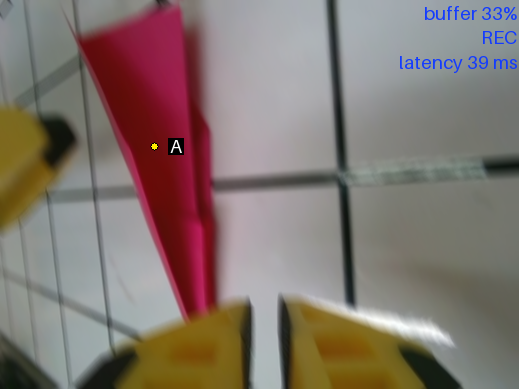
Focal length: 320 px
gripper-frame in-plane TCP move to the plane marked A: left 2 in and up 1 in
